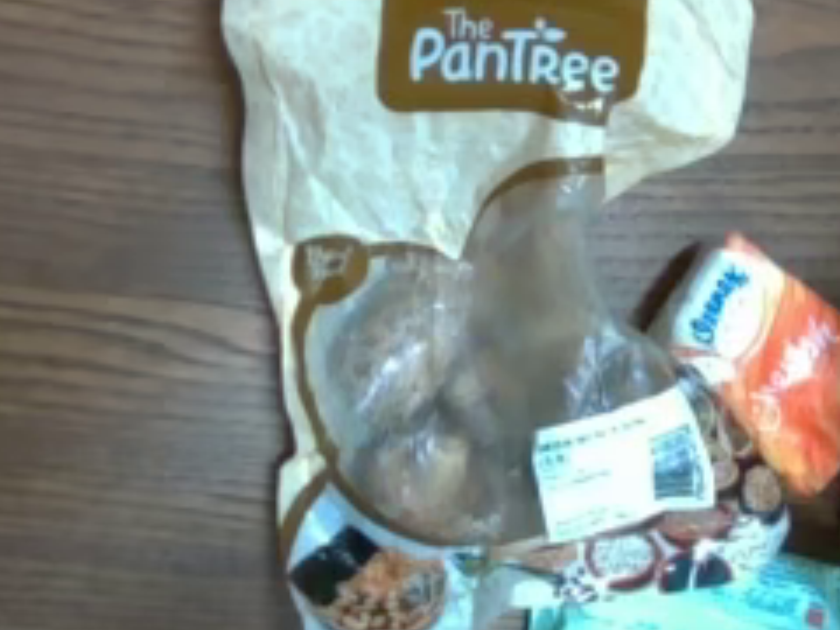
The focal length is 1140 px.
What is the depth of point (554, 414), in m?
0.305
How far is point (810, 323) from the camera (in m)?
0.351
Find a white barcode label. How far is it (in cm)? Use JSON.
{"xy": [621, 463], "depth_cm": 30.9}
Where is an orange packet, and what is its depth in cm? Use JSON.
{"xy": [799, 372], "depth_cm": 35.0}
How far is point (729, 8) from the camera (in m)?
0.319
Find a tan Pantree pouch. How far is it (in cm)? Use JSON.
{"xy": [488, 43], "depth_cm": 28.6}
